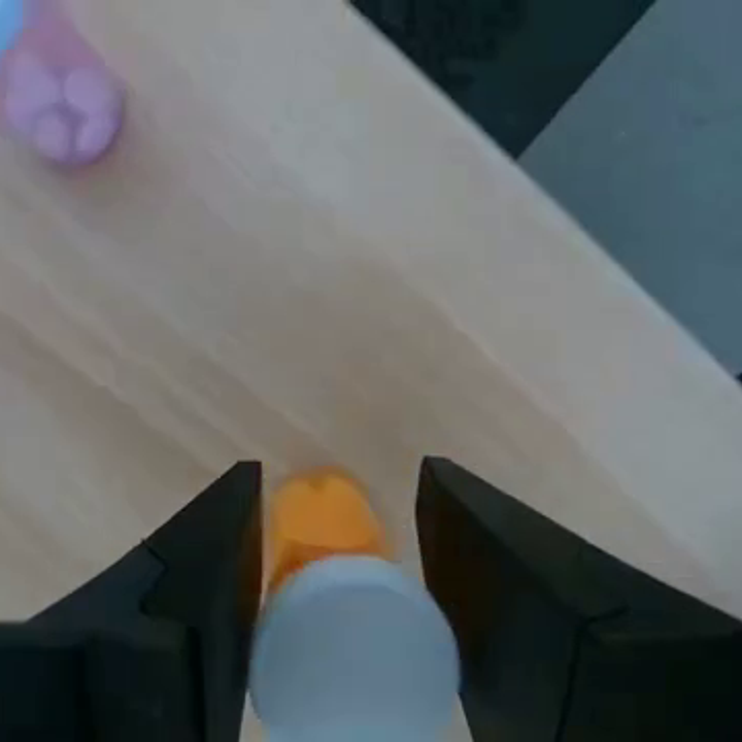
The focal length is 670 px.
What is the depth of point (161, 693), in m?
0.05
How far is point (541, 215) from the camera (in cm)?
13.6
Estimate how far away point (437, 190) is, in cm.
13.5
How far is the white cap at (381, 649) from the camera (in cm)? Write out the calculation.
Real span ≈ 2.4 cm
Opposite edges: (254, 649), (456, 649)
Span in pixels = 456 − 254 = 202 px
Distance from the camera = focal length × real span / span in pixels = 670 × 2.4 / 202 = 8.0 cm
